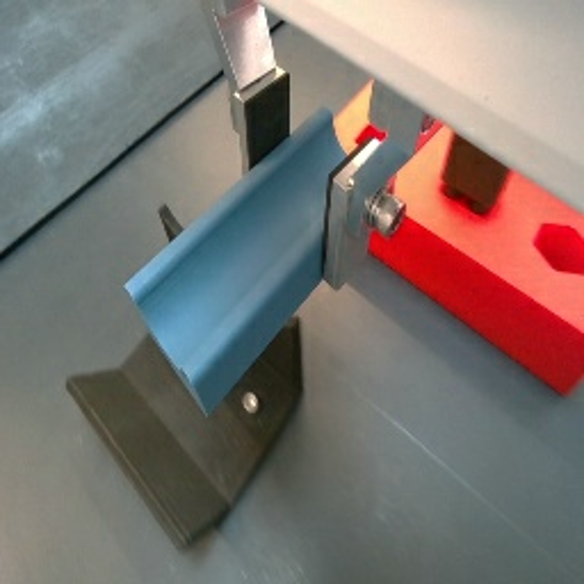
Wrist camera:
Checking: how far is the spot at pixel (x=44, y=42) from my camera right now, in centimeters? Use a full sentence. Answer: From the viewpoint of this photo, the spot at pixel (x=44, y=42) is 36.0 cm away.
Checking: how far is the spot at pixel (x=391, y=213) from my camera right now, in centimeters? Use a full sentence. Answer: From the viewpoint of this photo, the spot at pixel (x=391, y=213) is 11.9 cm away.
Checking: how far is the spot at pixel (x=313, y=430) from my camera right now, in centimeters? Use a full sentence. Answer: From the viewpoint of this photo, the spot at pixel (x=313, y=430) is 24.7 cm away.
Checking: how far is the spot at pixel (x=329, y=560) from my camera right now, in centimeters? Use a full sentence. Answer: From the viewpoint of this photo, the spot at pixel (x=329, y=560) is 21.1 cm away.
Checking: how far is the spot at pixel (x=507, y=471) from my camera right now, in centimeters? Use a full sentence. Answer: From the viewpoint of this photo, the spot at pixel (x=507, y=471) is 22.6 cm away.
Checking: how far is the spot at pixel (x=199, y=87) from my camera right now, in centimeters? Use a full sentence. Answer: From the viewpoint of this photo, the spot at pixel (x=199, y=87) is 43.8 cm away.
